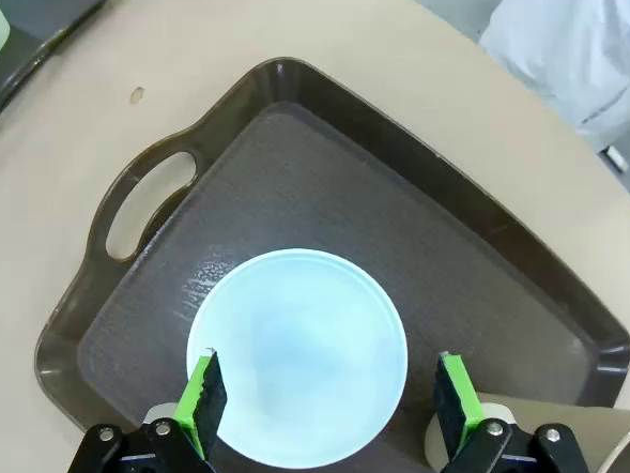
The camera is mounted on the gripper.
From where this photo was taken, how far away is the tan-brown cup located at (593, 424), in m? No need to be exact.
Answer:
0.11 m
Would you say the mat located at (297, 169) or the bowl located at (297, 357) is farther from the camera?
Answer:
the mat
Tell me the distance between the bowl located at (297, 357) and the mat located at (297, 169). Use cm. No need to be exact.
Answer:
13 cm
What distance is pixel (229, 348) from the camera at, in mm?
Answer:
184 mm
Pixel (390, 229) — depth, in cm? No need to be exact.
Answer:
26 cm
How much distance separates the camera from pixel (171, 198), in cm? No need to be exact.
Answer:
25 cm
